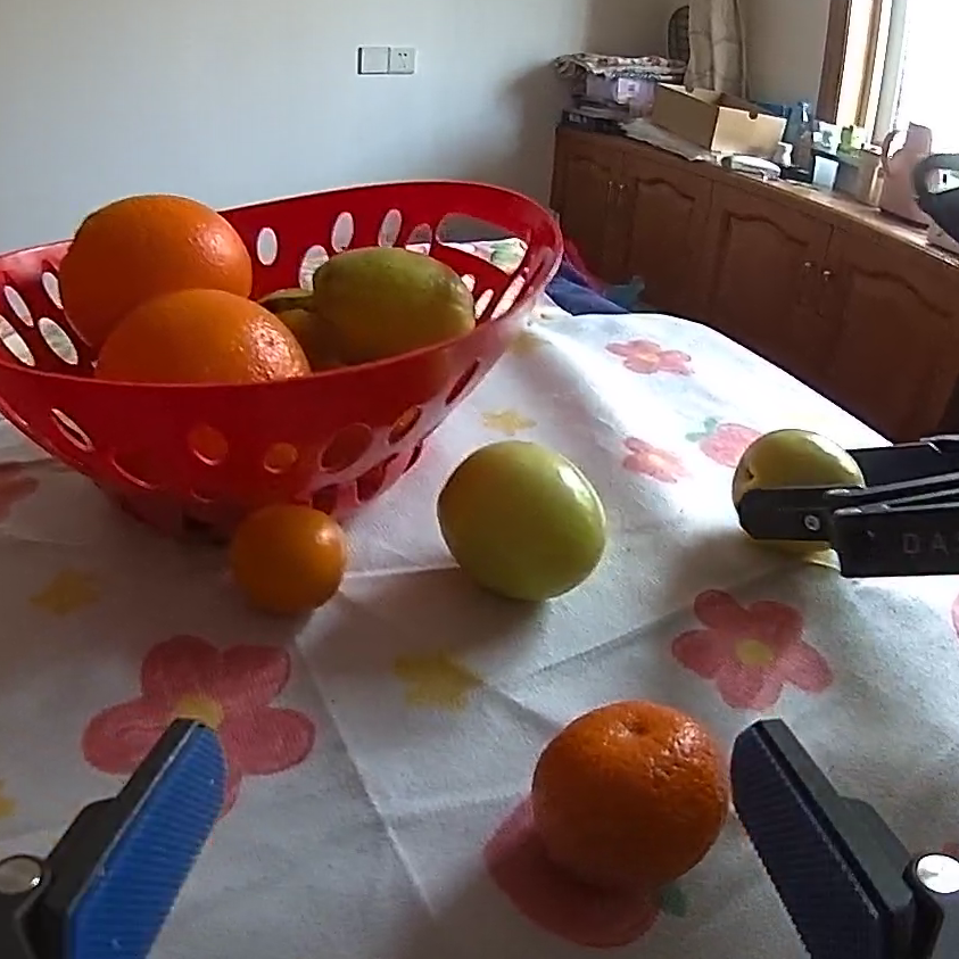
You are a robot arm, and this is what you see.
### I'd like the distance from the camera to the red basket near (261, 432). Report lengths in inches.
6.7 inches

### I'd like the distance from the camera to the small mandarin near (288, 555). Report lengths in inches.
8.0 inches

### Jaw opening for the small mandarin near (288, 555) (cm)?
3.7 centimetres

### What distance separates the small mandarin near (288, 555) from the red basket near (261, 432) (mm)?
46 millimetres

